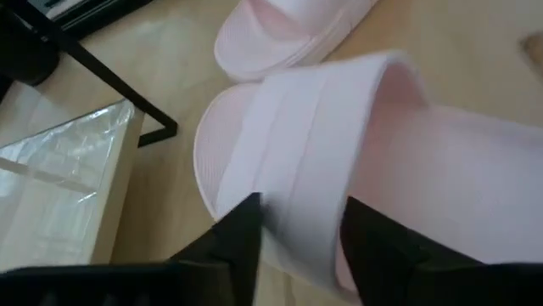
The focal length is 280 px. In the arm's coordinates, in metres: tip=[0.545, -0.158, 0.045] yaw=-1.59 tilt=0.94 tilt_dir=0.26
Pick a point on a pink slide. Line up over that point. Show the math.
Pink slide: at (327, 134)
Spot straight below the gripper: (299, 203)
Offset right in the picture ≈ 0.017 m
Offset up in the picture ≈ 0.015 m
Picture right, in the arm's axes = (cos(yaw), sin(yaw)) = (cos(-1.59), sin(-1.59)) = (-0.019, -1.000)
Picture up, in the arm's axes = (-sin(yaw), cos(yaw)) = (1.000, -0.019)
Move = offset right × picture right + offset up × picture up = 0.017 × (-0.019, -1.000) + 0.015 × (1.000, -0.019) = (0.015, -0.017) m
Target = tip + move = (0.545, -0.158) + (0.015, -0.017) = (0.560, -0.175) m
Length of the move = √(0.015² + (-0.017)²) = 0.023 m
Lined up before the move (within 0.02 m)? 0.023 ≥ 0.02, so no
